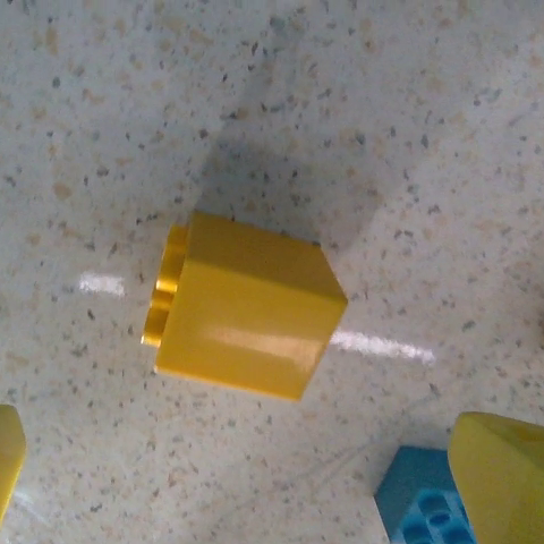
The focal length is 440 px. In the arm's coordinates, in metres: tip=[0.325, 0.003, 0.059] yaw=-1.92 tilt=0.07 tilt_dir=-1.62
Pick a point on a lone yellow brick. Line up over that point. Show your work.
Lone yellow brick: at (246, 306)
Where the gripper would land: (230, 380)
Offset right in the picture ≈ 0.003 m
Offset up in the picture ≈ 0.020 m
Picture right, in the arm's axes = (cos(yaw), sin(yaw)) = (cos(-1.92), sin(-1.92)) = (-0.342, -0.940)
Picture up, in the arm's axes = (-sin(yaw), cos(yaw)) = (0.940, -0.342)
Move = offset right · picture right + offset up · picture up = 0.003 · (-0.342, -0.940) + 0.020 · (0.940, -0.342) = (0.018, -0.010) m
New position = tip + move = (0.325, 0.003) + (0.018, -0.010) = (0.343, -0.007) m
Distance to move = √(0.018² + (-0.010)²) = 0.021 m
Already lined up (within 0.02 m)? 0.021 ≥ 0.02, so no
